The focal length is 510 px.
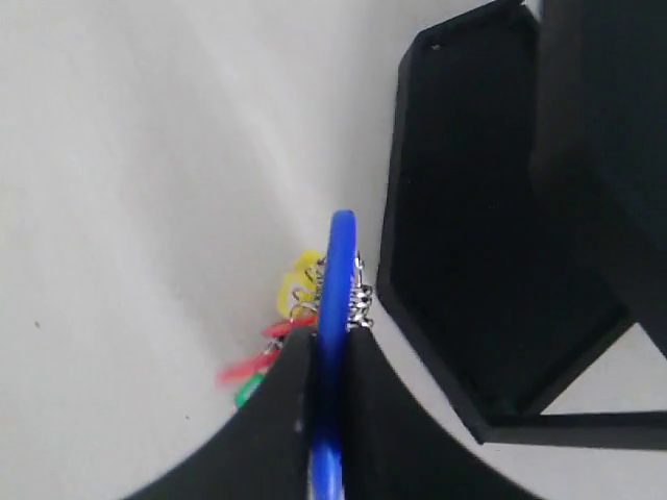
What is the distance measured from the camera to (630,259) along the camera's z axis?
0.508 feet

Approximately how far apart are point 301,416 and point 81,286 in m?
0.223

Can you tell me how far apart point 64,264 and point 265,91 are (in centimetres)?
15.7

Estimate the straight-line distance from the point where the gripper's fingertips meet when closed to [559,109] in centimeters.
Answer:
10.7

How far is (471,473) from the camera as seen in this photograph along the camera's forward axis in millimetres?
65

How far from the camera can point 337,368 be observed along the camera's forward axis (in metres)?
0.103

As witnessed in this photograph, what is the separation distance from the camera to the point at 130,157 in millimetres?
293

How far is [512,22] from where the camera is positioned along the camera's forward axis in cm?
38.4

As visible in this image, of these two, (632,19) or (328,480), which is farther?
(632,19)

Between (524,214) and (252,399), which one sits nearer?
(252,399)

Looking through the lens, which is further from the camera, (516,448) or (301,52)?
(301,52)

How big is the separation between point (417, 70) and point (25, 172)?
0.247 m

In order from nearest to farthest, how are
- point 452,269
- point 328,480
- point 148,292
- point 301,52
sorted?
point 328,480 < point 148,292 < point 452,269 < point 301,52

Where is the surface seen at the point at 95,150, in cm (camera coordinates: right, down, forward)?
(-13.2, -4.4, 28.9)

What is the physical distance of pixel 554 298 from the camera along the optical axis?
12.41 inches

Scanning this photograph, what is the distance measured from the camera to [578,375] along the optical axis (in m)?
0.301

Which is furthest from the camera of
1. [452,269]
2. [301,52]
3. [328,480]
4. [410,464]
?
[301,52]

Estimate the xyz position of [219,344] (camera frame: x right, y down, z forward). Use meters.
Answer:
(-0.060, 0.061, 0.272)

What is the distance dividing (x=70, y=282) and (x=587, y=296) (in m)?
0.298

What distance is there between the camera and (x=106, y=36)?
31.5 cm

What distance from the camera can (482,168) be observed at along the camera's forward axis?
0.337 meters

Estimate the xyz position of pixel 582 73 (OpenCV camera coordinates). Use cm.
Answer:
(7.6, -4.7, 15.8)

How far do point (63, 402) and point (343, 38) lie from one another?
282 mm

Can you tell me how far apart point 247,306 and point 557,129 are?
184 millimetres

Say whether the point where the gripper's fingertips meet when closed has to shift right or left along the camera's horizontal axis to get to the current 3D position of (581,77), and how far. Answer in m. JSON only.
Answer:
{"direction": "right", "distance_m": 0.076}

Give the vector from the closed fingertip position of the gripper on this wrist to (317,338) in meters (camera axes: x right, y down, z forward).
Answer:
(-0.003, -0.009, -0.011)

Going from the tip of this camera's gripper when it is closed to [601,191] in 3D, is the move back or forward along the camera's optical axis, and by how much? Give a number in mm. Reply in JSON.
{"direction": "forward", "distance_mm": 31}
